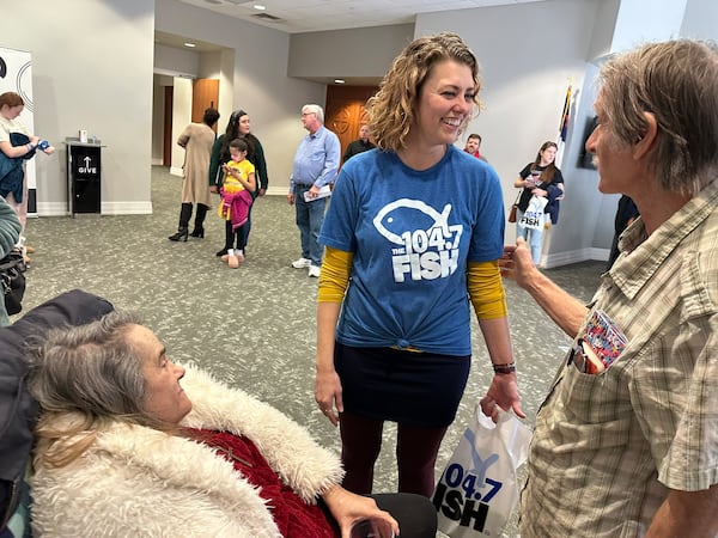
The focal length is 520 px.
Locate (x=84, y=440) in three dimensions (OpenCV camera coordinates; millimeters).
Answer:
(-430, 269, 810)

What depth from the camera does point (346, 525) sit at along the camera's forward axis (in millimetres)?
1110

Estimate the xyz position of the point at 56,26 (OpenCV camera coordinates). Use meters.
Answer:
(-3.48, -2.79, 5.95)

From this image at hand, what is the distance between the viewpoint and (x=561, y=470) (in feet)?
2.90

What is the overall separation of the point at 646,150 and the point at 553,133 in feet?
19.5

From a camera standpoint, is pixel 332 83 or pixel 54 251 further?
pixel 332 83

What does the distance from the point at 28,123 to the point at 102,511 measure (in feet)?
20.7

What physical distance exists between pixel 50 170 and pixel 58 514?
261 inches

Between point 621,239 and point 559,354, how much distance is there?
9.29 ft

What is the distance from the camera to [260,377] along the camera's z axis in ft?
9.12

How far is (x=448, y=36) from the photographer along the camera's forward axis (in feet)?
4.19

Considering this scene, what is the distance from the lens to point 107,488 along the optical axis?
30.8 inches

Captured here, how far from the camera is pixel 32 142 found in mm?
4438

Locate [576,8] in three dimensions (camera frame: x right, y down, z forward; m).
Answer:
(2.45, -2.94, 5.83)

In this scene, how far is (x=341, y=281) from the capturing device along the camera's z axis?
4.56 feet

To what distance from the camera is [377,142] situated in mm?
1338

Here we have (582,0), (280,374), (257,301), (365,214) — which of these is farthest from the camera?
(582,0)

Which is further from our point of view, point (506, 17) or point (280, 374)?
point (506, 17)

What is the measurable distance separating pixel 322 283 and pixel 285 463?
47 centimetres

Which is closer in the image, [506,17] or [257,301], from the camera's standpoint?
[257,301]

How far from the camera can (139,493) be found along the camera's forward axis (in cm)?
80

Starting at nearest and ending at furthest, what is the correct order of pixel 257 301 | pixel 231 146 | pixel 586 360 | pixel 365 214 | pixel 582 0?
pixel 586 360
pixel 365 214
pixel 257 301
pixel 231 146
pixel 582 0

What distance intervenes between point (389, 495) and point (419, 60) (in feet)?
3.47
